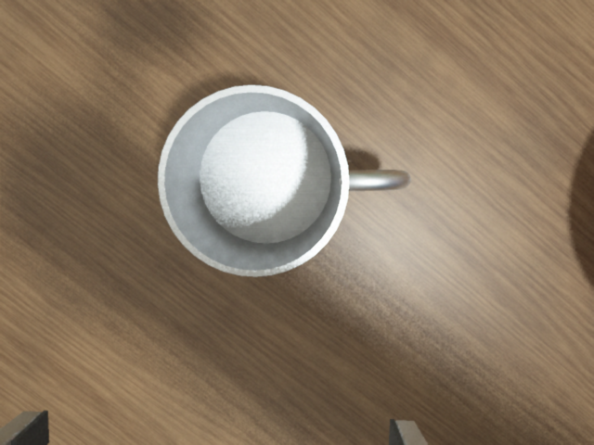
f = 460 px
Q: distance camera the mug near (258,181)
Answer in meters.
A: 0.288
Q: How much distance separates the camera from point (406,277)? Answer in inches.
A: 11.8
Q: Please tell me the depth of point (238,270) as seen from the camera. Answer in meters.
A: 0.218
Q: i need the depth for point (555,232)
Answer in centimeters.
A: 29.5
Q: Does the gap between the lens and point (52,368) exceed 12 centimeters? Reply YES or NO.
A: YES
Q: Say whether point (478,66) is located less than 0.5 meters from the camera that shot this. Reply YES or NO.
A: YES
